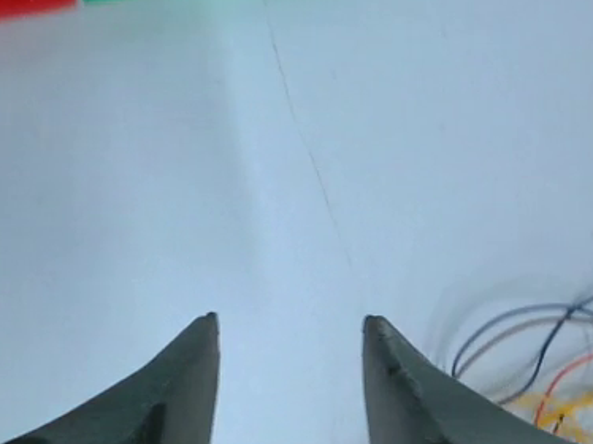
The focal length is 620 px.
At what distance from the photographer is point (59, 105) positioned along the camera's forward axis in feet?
0.848

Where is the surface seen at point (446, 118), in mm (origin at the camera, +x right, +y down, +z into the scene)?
(71, -49, 297)

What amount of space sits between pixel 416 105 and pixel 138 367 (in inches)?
6.88

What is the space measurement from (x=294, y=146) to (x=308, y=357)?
0.323ft

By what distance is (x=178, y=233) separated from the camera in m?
0.273

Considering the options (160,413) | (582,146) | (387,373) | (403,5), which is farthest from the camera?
(582,146)

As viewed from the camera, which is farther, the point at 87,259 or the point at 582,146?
the point at 582,146

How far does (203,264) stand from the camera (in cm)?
27.7

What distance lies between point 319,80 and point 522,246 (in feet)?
0.432

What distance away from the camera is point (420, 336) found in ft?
0.992

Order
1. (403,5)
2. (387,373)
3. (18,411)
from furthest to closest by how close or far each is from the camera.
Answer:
(403,5) → (18,411) → (387,373)

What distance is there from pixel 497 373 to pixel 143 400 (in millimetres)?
259

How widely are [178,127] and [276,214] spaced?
0.189 ft

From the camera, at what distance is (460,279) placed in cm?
30.5

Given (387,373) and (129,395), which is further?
(387,373)

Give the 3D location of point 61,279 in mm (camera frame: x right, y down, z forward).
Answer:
(-101, 25, 263)

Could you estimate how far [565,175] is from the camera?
1.029ft

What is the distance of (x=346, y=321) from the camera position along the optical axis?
0.293m

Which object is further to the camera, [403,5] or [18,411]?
[403,5]

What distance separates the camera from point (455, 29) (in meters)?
0.295

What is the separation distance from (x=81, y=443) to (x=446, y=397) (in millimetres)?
53

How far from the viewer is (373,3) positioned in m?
0.285

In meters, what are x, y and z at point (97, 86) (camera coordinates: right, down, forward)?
(-0.083, -0.056, 0.261)
